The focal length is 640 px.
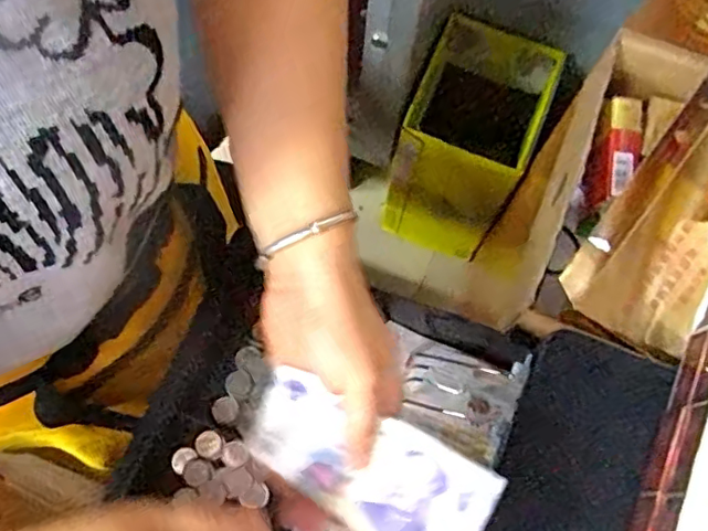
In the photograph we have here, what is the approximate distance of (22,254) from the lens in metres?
0.26

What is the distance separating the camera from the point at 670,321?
49.6cm

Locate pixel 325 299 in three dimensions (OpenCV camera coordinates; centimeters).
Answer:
(-1.6, 1.9, 33.0)

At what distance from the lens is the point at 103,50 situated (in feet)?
0.77

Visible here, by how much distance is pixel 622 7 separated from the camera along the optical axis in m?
0.93

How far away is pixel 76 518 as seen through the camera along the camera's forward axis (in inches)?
11.18

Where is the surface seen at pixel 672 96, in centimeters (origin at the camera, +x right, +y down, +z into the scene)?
(26.1, -13.6, 56.6)

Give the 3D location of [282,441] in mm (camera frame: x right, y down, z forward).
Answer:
(-42, 101, 354)

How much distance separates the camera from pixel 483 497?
0.32 meters

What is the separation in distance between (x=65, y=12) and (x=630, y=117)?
455 millimetres

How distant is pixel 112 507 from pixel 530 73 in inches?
43.50

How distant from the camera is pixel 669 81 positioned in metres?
0.57

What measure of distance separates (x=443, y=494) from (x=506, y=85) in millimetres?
1060

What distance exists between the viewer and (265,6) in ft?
1.13

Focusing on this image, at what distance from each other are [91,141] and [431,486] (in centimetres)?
23.5

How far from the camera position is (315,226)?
0.34 meters
